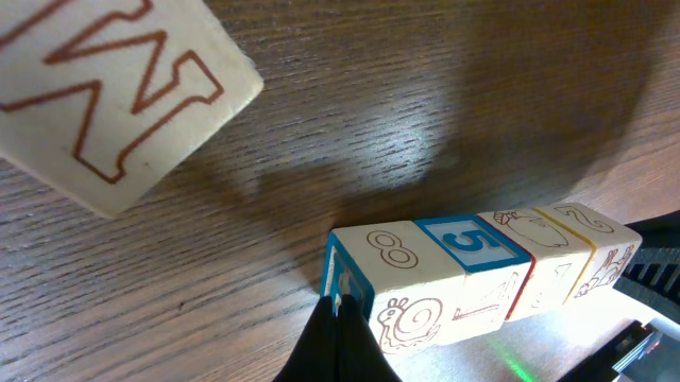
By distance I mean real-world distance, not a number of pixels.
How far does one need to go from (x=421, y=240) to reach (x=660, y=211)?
11.80 inches

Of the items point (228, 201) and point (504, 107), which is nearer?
point (228, 201)

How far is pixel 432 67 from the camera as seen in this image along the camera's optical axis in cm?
10.2

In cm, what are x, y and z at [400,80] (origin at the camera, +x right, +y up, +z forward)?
(1.7, 3.2, 9.8)

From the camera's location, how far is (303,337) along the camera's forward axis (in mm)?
71

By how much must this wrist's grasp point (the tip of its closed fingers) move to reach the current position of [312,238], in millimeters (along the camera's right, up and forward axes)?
(-8, 19, 13)

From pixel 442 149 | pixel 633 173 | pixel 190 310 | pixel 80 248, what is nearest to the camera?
pixel 80 248

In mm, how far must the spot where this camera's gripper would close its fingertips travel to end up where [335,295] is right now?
13

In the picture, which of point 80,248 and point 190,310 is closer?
point 80,248

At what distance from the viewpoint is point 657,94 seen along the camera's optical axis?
0.18 meters

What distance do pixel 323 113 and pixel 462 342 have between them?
177mm

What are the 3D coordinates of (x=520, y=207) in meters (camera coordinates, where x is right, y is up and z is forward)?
(0.086, -0.007, 0.165)

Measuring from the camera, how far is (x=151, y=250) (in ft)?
0.28

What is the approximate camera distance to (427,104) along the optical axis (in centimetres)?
10.7

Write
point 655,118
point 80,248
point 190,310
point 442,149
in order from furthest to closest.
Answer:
point 655,118
point 442,149
point 190,310
point 80,248

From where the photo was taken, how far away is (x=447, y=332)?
0.357 ft

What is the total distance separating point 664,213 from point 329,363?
0.36 metres

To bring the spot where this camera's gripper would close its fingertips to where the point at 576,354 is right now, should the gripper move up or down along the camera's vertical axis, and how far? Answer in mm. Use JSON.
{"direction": "down", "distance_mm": 149}

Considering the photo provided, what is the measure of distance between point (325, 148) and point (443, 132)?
0.146ft

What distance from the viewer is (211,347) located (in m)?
0.11

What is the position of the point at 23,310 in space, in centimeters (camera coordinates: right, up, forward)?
(-7.1, -2.6, 7.6)

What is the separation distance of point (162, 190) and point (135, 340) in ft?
0.15

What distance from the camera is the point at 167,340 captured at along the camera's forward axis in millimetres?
98

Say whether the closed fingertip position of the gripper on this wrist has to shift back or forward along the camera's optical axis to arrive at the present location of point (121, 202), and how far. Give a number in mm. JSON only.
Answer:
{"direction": "back", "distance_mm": 48}

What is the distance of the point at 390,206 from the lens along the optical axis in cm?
12.0

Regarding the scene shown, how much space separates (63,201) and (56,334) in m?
0.04

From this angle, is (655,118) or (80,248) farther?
(655,118)
